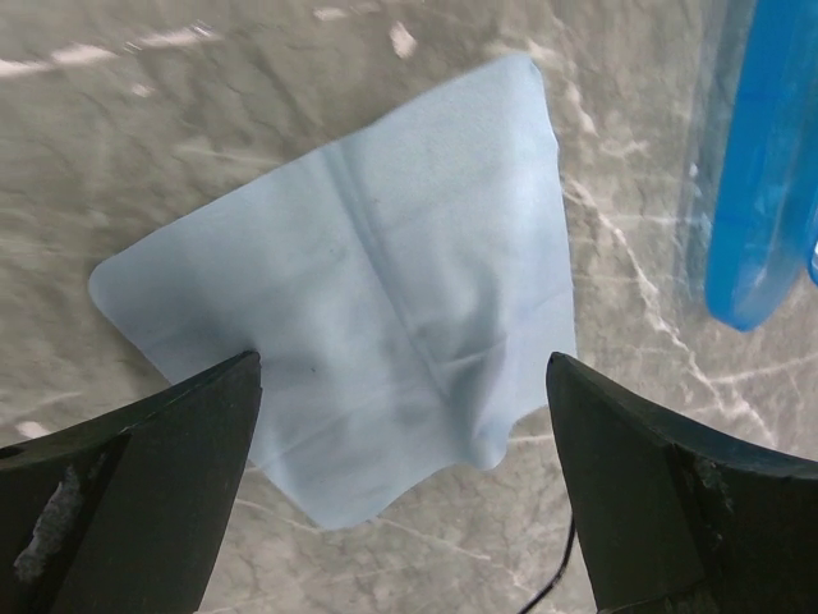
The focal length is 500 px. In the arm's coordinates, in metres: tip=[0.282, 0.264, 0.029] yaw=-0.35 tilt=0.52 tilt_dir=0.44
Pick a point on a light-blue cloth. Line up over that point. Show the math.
Light-blue cloth: pixel (390, 267)
Going straight down, the gripper lands at: (381, 334)
Offset right in the image ≈ 0.003 m
Offset up in the image ≈ 0.023 m
Image right, in the arm's axes = (cos(yaw), sin(yaw)) = (cos(-0.35), sin(-0.35)) = (0.939, -0.343)
Image up, in the arm's axes = (-sin(yaw), cos(yaw)) = (0.343, 0.939)
Move = offset right × image right + offset up × image up = 0.003 × (0.939, -0.343) + 0.023 × (0.343, 0.939) = (0.011, 0.021) m
Target = tip + move = (0.282, 0.264) + (0.011, 0.021) = (0.293, 0.285) m
Distance to move = √(0.011² + 0.021²) = 0.024 m
Already lined up (within 0.02 m)? 0.024 ≥ 0.02, so no
